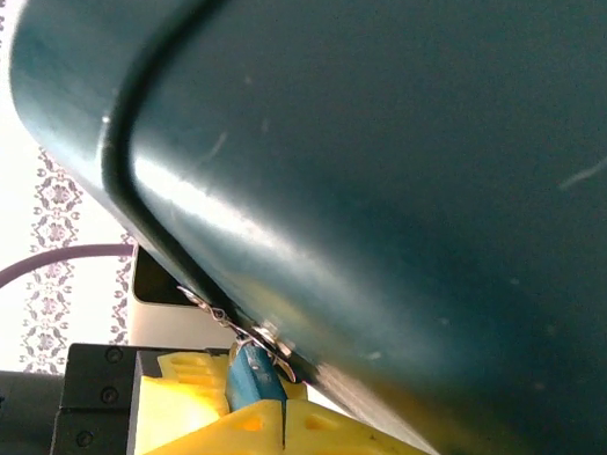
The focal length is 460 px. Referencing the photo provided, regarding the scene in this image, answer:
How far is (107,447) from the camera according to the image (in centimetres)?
16.0

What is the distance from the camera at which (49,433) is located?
0.209 m

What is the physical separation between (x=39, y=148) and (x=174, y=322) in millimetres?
623

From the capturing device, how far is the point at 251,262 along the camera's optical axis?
0.204 feet

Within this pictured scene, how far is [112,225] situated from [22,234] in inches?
5.29

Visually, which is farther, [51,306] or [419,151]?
[51,306]

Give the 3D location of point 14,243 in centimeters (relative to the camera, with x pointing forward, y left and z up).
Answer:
(67.8, 44.6, -2.5)

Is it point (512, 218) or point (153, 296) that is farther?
point (153, 296)

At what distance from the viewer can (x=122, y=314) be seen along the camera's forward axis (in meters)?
0.727

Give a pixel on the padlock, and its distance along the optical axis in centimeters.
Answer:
(250, 374), 10.6 centimeters

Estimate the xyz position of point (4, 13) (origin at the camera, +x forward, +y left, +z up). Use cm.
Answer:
(66.2, 44.1, 31.6)

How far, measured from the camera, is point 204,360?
0.512ft

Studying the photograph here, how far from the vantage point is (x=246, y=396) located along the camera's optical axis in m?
0.103

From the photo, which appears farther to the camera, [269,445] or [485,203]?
[269,445]

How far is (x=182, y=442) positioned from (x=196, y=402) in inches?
1.82

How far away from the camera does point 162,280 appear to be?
0.185 meters

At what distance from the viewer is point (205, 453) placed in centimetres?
6.8
